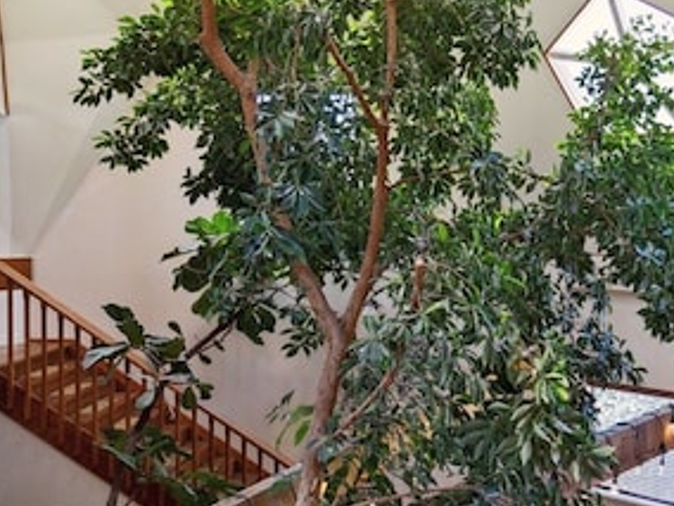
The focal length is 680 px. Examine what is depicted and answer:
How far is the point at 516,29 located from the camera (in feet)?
8.95

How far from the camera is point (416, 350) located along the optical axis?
2.30 meters

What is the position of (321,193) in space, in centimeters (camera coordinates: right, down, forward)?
(-4, -23, 272)

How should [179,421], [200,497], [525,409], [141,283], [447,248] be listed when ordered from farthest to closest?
1. [141,283]
2. [179,421]
3. [200,497]
4. [447,248]
5. [525,409]

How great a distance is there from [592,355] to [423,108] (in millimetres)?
1536

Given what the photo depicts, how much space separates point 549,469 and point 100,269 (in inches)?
225

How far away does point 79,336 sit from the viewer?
5.83 meters

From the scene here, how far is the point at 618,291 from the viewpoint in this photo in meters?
6.02

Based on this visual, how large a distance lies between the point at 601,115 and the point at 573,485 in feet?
5.58

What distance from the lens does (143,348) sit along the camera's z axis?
12.7 feet

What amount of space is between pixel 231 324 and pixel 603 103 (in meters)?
2.10

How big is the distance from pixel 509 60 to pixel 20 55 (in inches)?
205

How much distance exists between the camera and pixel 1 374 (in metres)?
5.33

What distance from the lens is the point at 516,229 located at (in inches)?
120

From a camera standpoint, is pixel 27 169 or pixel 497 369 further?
pixel 27 169

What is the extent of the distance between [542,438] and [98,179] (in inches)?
230

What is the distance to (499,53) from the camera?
2.76 m

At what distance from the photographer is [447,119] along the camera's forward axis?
106 inches

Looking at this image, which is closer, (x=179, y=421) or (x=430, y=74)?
(x=430, y=74)

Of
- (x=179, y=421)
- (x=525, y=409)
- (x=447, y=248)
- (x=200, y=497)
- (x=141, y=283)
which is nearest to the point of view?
(x=525, y=409)

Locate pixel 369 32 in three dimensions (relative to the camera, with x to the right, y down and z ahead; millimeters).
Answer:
(155, -953, 2953)

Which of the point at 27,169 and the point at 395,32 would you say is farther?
the point at 27,169

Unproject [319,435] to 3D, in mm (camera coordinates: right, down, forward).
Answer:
(-42, 718, 2804)
